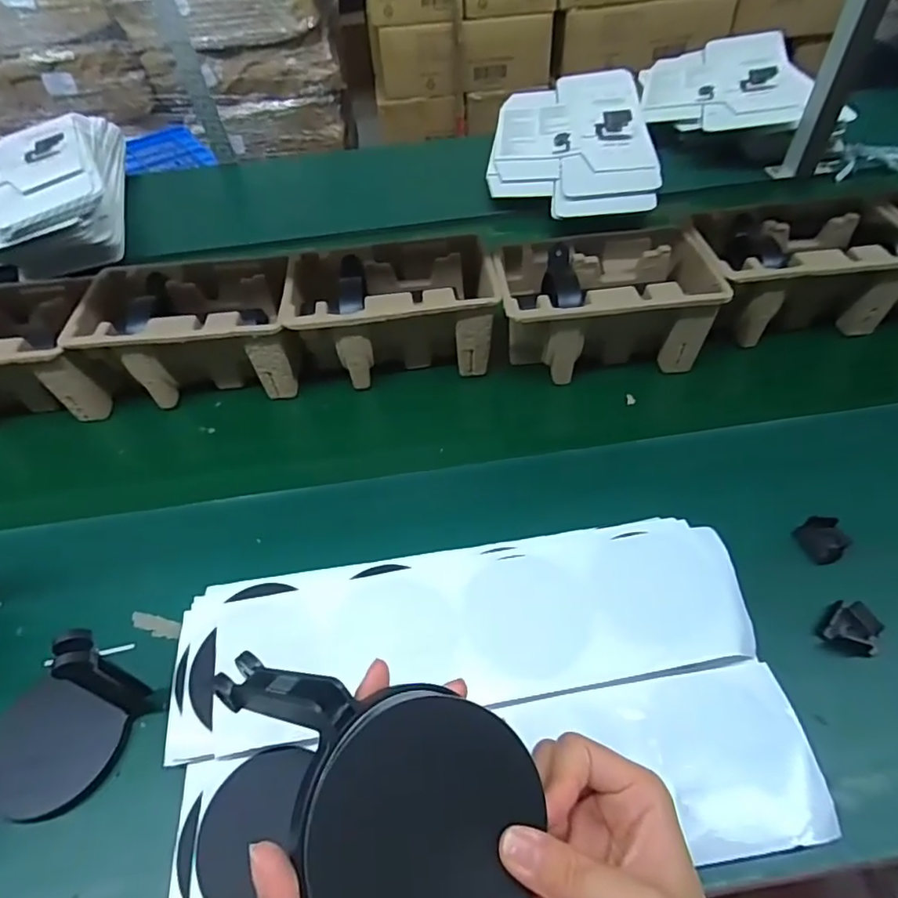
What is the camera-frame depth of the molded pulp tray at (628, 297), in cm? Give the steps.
Opposite edges: (504, 313), (733, 292)
Actual size parallel to the image plane ≈ 26.1 cm
Size in the image = √((733 - 504)² + (313 - 292)²) = 230 px
Focal length ≈ 550 px
Distance = focal length · actual size / size in the image = 550 · 26.1 / 230 = 62.4 cm
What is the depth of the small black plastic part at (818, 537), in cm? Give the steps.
Opposite edges: (808, 517), (838, 560)
Actual size parallel to the image plane ≈ 4.4 cm
Size in the image = √((838 - 808)² + (560 - 517)²) = 52 px
Distance = focal length · actual size / size in the image = 550 · 4.4 / 52 = 46.5 cm
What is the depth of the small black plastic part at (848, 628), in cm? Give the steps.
Opposite edges: (828, 615), (880, 634)
Actual size parallel to the image plane ≈ 4.2 cm
Size in the image = √((880 - 828)² + (634 - 615)²) = 55 px
Distance = focal length · actual size / size in the image = 550 · 4.2 / 55 = 42.0 cm
